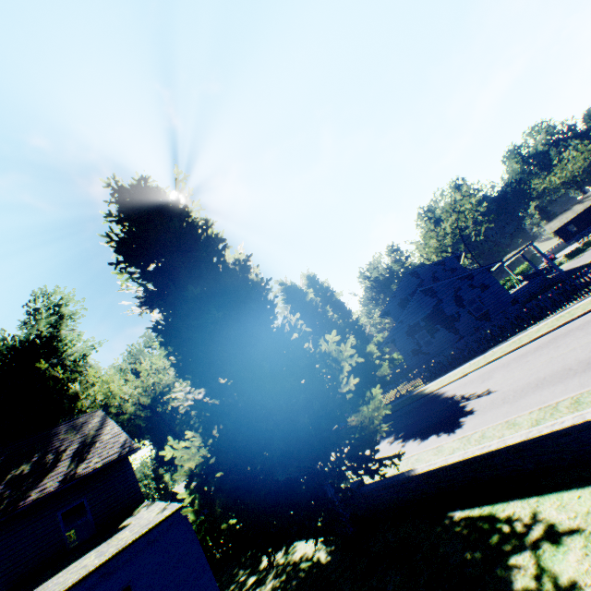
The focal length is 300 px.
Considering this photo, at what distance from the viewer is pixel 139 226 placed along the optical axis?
38.7ft

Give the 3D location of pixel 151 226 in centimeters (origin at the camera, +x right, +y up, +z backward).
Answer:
(-590, 282, -1213)

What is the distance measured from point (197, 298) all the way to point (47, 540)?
12244 mm

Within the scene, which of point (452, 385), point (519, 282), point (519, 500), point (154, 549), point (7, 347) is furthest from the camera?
point (519, 282)

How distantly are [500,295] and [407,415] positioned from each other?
1388 cm

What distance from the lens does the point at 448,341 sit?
26094 mm

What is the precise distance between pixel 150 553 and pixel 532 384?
1422 cm

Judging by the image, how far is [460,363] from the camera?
70.3 ft

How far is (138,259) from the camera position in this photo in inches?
417

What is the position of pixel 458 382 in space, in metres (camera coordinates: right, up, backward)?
(9.68, -5.18, -17.55)

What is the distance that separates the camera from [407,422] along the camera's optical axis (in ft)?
54.6

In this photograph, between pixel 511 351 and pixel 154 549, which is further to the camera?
pixel 511 351

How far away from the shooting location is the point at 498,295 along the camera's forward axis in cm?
2455

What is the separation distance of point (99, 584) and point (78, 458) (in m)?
7.90

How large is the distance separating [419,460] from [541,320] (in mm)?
13387

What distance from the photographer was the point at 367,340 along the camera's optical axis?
178ft

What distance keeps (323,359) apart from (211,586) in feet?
28.4

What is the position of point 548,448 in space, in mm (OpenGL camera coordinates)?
(4975, -3010, -5820)

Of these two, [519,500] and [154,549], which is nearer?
[519,500]

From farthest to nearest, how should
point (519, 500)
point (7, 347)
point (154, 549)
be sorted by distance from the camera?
1. point (7, 347)
2. point (154, 549)
3. point (519, 500)

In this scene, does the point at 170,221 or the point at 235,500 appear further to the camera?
the point at 170,221

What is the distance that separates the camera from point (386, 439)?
53.6 feet

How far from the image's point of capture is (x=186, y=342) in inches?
379
